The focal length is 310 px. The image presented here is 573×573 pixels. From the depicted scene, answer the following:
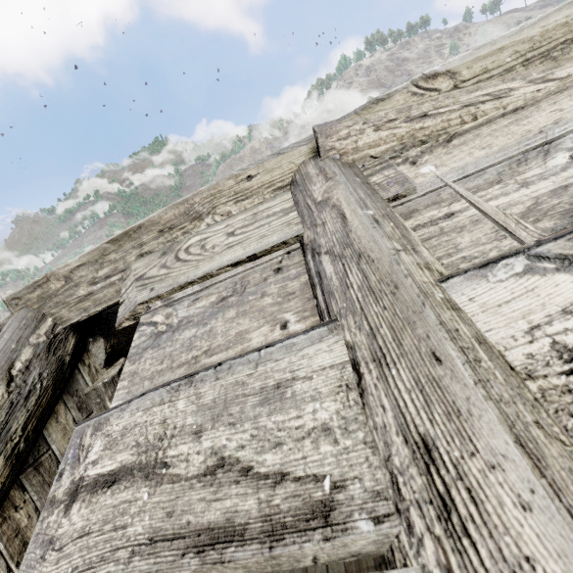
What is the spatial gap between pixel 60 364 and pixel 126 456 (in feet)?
5.52

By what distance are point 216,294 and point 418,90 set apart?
151 centimetres

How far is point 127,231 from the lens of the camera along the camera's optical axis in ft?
6.98

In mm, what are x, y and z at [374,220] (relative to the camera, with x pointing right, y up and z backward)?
(332, 248, -1194)

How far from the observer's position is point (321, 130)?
1.74 meters

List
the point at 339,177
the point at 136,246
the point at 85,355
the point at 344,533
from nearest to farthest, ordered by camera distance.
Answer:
the point at 344,533 → the point at 339,177 → the point at 136,246 → the point at 85,355

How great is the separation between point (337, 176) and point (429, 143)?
538 millimetres

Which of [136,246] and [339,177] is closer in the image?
[339,177]

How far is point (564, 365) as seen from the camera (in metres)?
0.65

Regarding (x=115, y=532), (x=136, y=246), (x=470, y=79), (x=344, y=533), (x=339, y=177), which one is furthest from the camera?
(x=136, y=246)

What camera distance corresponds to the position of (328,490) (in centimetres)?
69

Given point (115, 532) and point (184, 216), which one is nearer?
point (115, 532)

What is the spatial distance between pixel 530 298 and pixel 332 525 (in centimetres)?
70

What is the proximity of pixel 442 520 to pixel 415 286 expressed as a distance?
546 millimetres

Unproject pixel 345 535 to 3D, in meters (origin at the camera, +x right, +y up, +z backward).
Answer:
(0.12, -0.50, -0.62)

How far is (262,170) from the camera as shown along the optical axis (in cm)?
190

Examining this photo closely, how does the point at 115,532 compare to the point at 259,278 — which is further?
the point at 259,278

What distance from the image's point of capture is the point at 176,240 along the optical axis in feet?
6.85

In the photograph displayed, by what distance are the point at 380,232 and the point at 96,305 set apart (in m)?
2.12

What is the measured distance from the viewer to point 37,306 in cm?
236

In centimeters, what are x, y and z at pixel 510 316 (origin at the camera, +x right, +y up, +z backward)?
(55, -7, -77)

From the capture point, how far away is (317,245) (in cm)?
129

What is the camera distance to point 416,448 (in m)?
0.62
